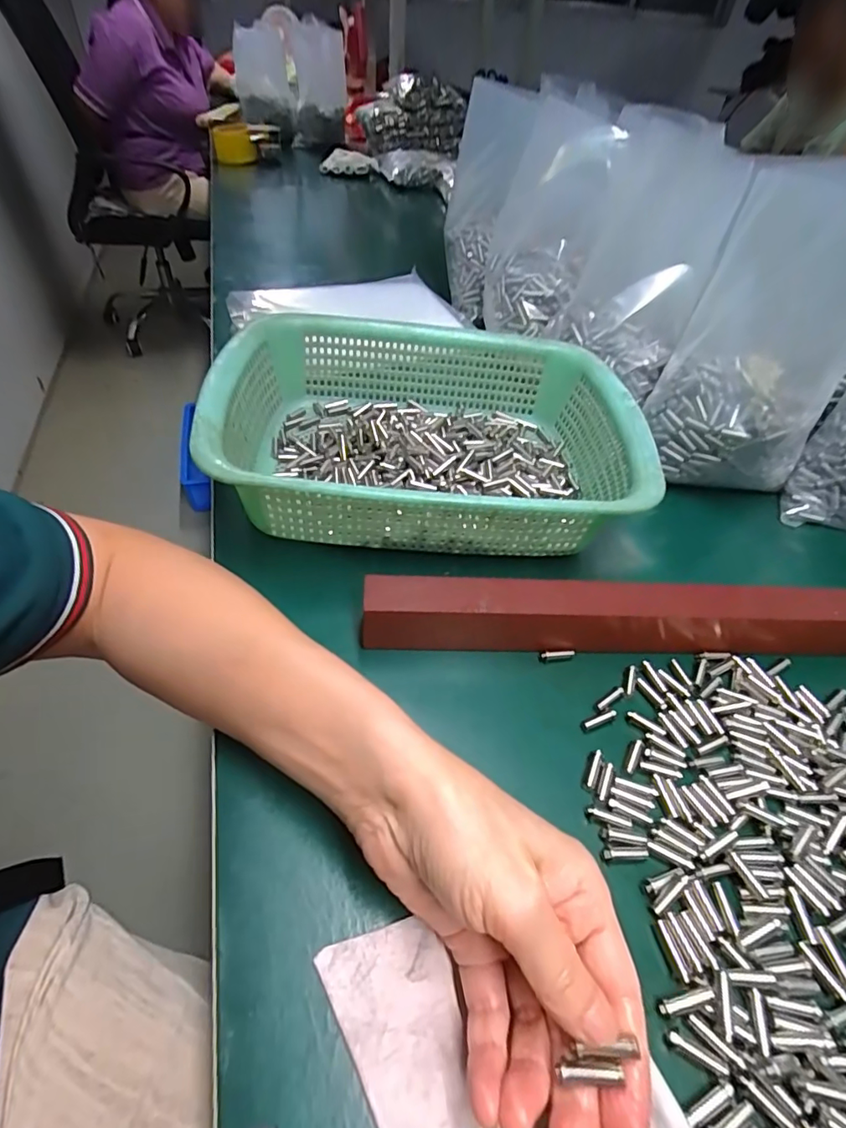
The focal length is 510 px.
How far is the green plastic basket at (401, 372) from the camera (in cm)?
38.2
